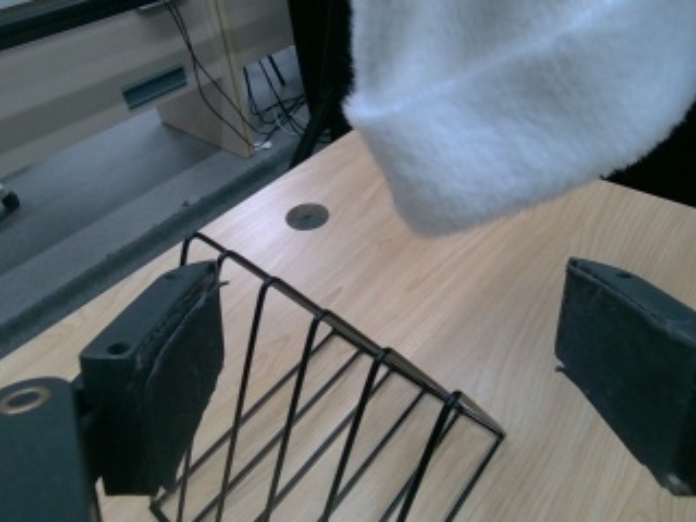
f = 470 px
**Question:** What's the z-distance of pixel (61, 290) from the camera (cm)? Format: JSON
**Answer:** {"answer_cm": 130.5}

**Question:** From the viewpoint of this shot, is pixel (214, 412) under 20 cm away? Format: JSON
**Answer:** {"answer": false}

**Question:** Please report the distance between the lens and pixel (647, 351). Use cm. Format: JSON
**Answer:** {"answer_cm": 7.6}

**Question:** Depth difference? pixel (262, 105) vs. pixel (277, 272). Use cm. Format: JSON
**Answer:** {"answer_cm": 129.0}

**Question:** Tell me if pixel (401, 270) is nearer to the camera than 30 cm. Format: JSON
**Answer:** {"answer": false}

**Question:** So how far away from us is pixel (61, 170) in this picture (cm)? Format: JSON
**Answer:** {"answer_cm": 177.7}

